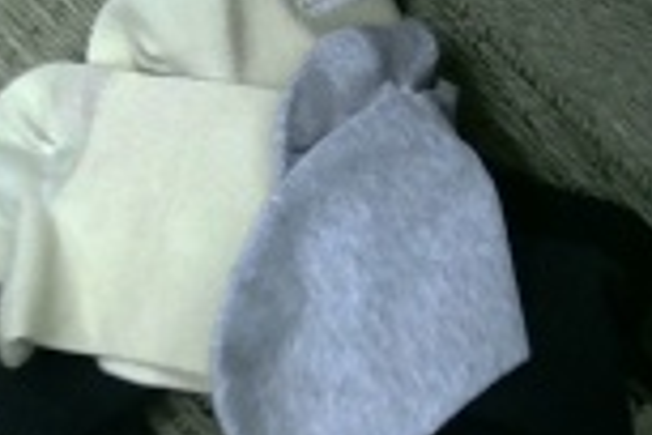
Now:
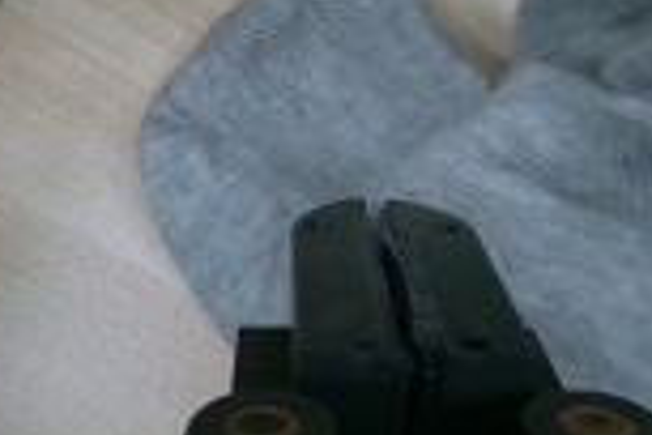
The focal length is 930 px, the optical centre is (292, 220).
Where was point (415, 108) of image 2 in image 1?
out of view
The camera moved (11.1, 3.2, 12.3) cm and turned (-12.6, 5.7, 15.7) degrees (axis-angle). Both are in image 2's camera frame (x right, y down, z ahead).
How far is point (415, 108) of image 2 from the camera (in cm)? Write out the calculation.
Match in image 1: out of view, so can't triangulate
Estimated depth: about 14.3 cm
